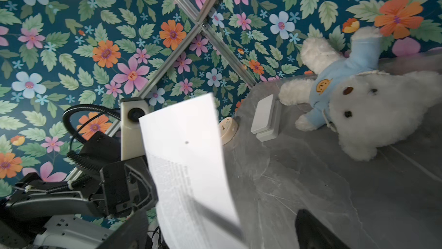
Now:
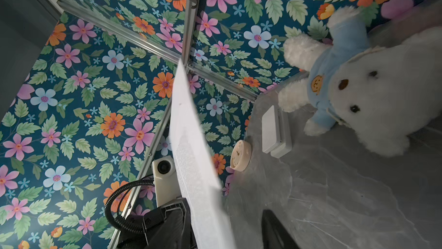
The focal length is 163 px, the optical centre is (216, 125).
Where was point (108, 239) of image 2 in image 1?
[73, 165]
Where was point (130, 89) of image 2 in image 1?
[134, 23]
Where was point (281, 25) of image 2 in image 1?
[307, 22]
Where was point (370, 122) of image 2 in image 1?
[356, 128]
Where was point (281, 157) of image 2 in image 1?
[264, 141]
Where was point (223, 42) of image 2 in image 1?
[247, 16]
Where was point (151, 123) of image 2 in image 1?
[147, 68]
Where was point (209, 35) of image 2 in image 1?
[236, 2]
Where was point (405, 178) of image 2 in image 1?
[362, 178]
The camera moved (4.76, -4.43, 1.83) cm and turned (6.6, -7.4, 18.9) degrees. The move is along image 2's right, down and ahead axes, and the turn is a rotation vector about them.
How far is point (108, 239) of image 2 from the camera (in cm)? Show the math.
Same point in image 1: (73, 165)
Lens distortion: small, but non-square pixels can throw off triangulation
Depth ≈ 67.6 cm
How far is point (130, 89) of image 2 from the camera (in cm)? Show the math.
Same point in image 1: (134, 23)
Lens distortion: small, but non-square pixels can throw off triangulation
Depth ≈ 74.1 cm
